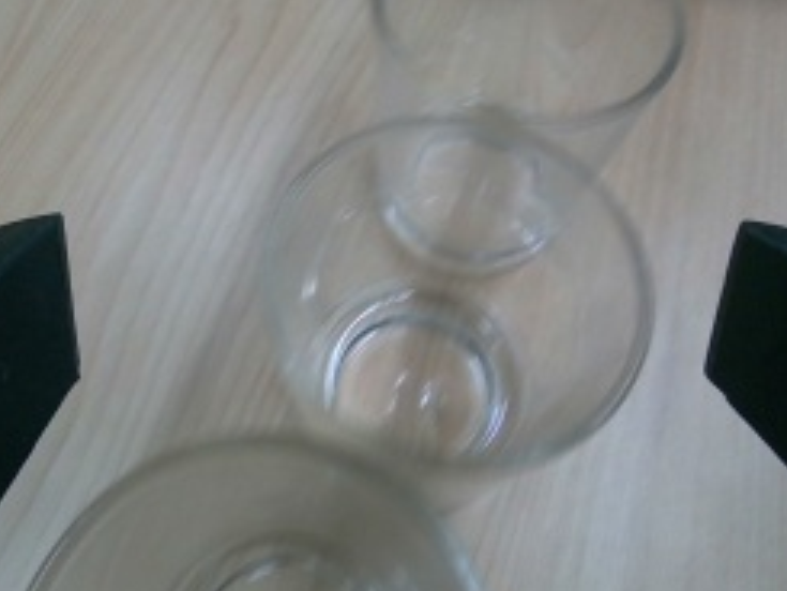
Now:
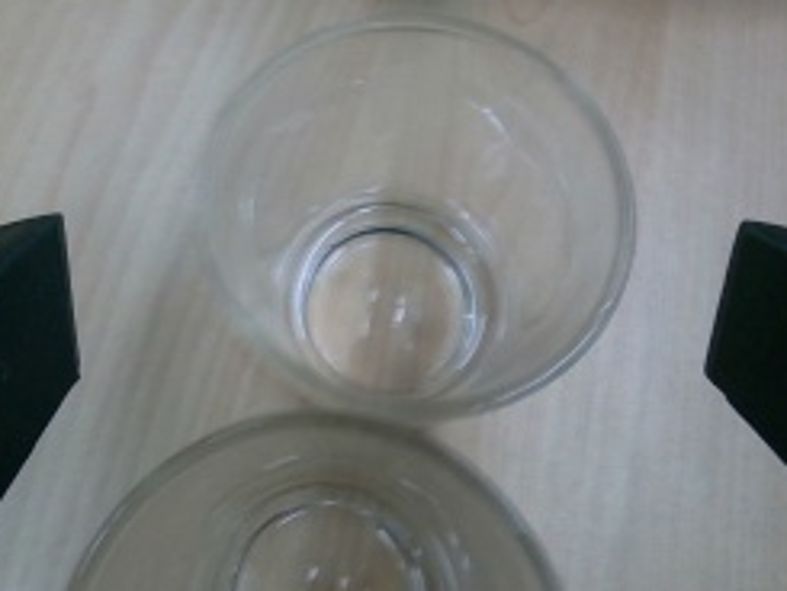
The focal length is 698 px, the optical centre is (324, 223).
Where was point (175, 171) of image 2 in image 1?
[300, 80]
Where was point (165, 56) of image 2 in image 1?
[296, 1]
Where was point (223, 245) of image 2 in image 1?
[337, 135]
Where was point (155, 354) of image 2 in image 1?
[278, 207]
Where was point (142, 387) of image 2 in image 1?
[266, 229]
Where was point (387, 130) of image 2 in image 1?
[473, 64]
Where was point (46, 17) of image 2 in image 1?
out of view
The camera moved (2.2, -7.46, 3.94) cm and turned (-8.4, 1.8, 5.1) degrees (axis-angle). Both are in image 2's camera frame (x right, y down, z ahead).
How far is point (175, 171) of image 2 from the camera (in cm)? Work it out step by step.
Same point in image 1: (300, 80)
Lens distortion: small
Corrected for the turn = (300, 80) rotated by (8.4, -1.8, -5.1) degrees = (259, -27)
Disparity in y = -27 - 171 = -198 px
Pixels from centre = -27 - 223 = -250 px
Depth = (focal length * move down - pixels from centre * move ahead) / disparity = (698 * (-7.46) - (-250) * 3.94) / (-198) = (-5207.08 - (-985)) / (-198) = -4222.08 / (-198) = 21.3 cm
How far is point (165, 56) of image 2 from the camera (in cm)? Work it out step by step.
Same point in image 1: (296, 1)
Lens distortion: small
Corrected for the turn = (296, 1) rotated by (8.4, -1.8, -5.1) degrees = (246, -114)
Disparity in y = -114 - 56 = -170 px
Pixels from centre = -114 - 223 = -337 px
Depth = (focal length * move down - pixels from centre * move ahead) / disparity = (698 * (-7.46) - (-337) * 3.94) / (-170) = (-5207.08 - (-1327.78)) / (-170) = -3879.3 / (-170) = 22.8 cm
